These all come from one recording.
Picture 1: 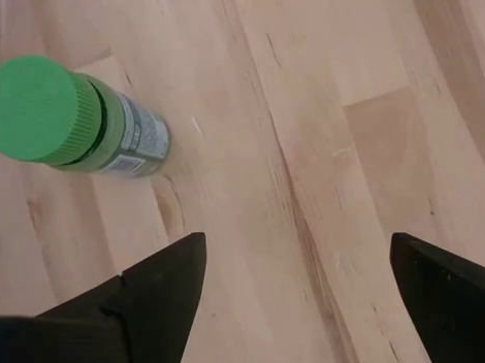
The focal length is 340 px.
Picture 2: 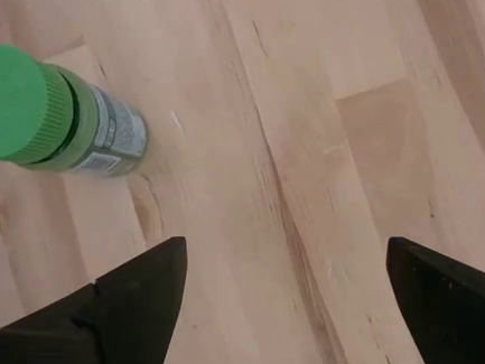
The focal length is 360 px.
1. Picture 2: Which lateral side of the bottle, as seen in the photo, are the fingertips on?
Right
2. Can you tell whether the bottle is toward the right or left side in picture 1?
Left
